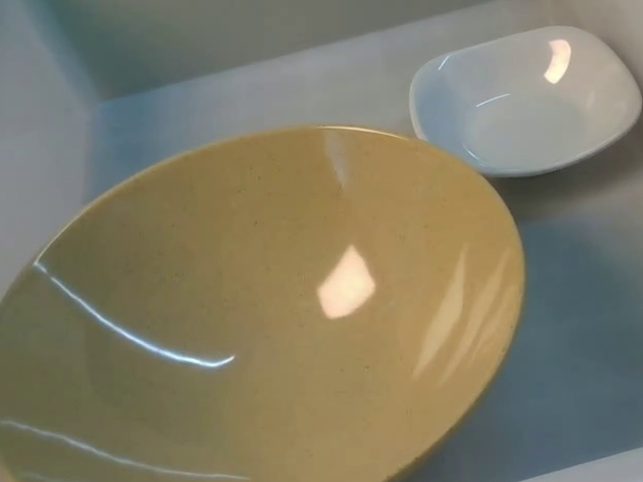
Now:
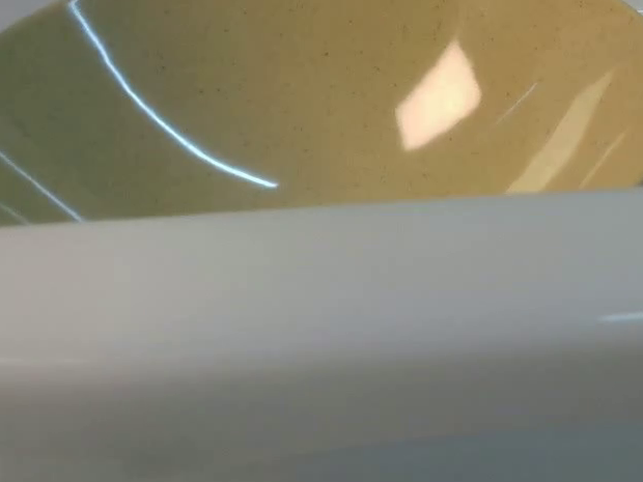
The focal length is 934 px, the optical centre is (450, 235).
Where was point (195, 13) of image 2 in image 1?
[139, 236]
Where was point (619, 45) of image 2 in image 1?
[476, 210]
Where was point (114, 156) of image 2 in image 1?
[109, 382]
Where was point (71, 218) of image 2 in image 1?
[92, 453]
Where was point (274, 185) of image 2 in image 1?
[235, 358]
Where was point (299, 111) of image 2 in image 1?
[240, 289]
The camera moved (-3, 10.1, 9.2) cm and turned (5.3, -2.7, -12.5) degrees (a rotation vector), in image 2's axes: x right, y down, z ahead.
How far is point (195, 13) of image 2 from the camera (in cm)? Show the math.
Match in image 1: (139, 236)
Lens distortion: small
Corrected for the turn = (139, 236) rotated by (-5.3, 2.7, 12.5) degrees = (184, 259)
Disparity in y = 259 - 13 = 246 px
Pixels from centre = 259 - 235 = 24 px
Depth = (focal length · move down - pixels from centre · move ahead) / disparity = (934 · 10.1 - 24 · 9.2) / 246 = (9433.4 - 220.8) / 246 = 9212.6 / 246 = 37.4 cm
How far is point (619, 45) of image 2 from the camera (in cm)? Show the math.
Match in image 1: (476, 210)
Lens distortion: small
Corrected for the turn = (476, 210) rotated by (-5.3, 2.7, 12.5) degrees = (515, 307)
Disparity in y = 307 - 45 = 262 px
Pixels from centre = 307 - 235 = 72 px
Depth = (focal length · move down - pixels from centre · move ahead) / disparity = (934 · 10.1 - 72 · 9.2) / 262 = (9433.4 - 662.4) / 262 = 8771 / 262 = 33.5 cm
